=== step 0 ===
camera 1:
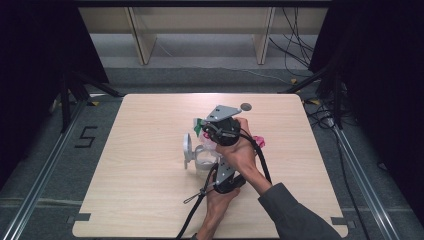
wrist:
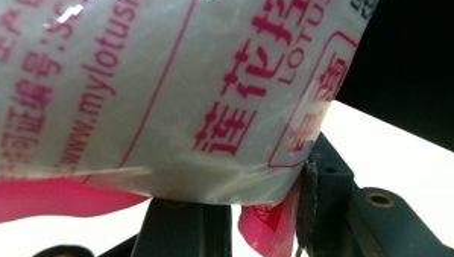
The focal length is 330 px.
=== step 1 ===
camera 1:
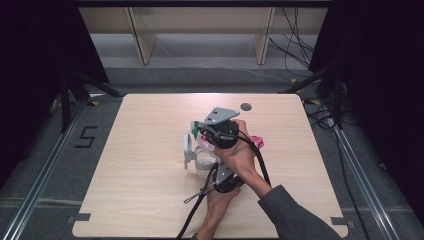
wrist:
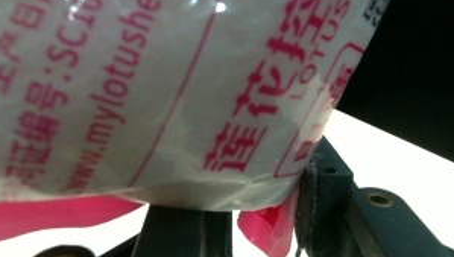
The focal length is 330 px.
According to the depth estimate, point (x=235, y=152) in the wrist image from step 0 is 6.1cm from the camera.
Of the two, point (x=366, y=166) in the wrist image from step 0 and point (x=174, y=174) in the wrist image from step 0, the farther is point (x=366, y=166) in the wrist image from step 0.
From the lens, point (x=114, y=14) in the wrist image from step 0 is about 4.4cm away.
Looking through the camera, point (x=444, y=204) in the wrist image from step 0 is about 24.1cm away.
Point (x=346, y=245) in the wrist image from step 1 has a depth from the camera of 7.6cm.
